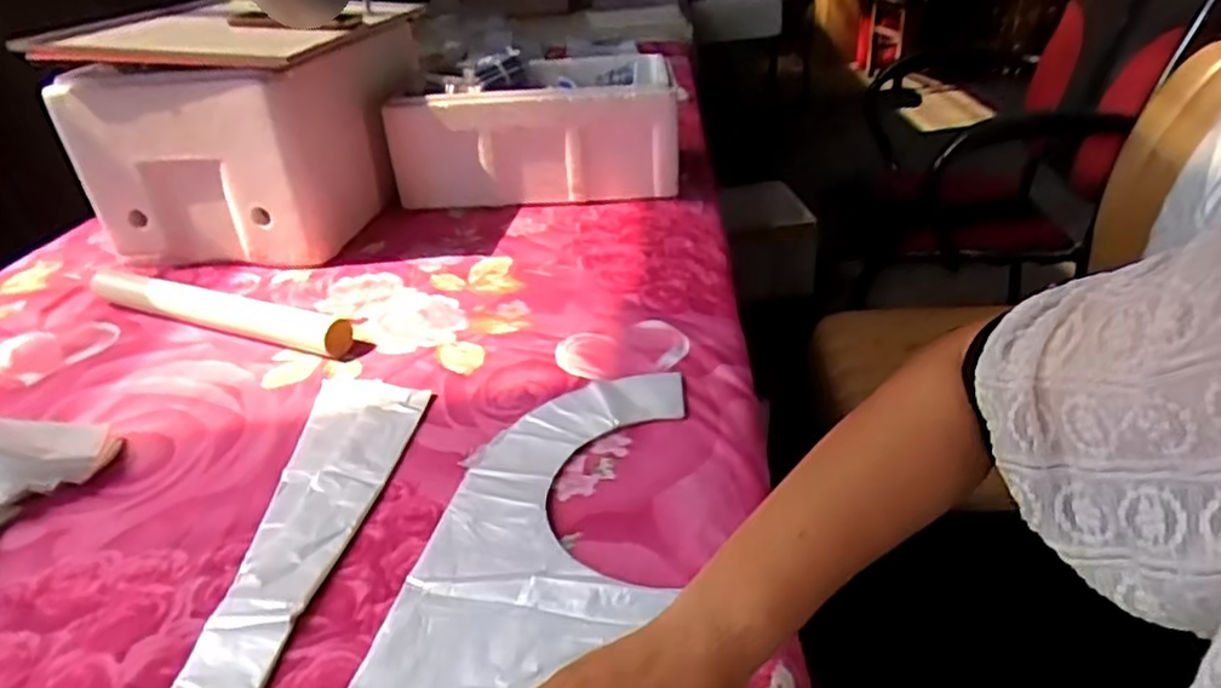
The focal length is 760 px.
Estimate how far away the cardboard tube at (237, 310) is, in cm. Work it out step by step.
Opposite edges: (91, 279), (353, 343)
Physical size ≈ 28.9 cm
Apparent size = √((353 − 91)² + (343 − 279)²) = 270 px
Distance from the camera = focal length × physical size / apparent size = 760 × 28.9 / 270 = 81.3 cm
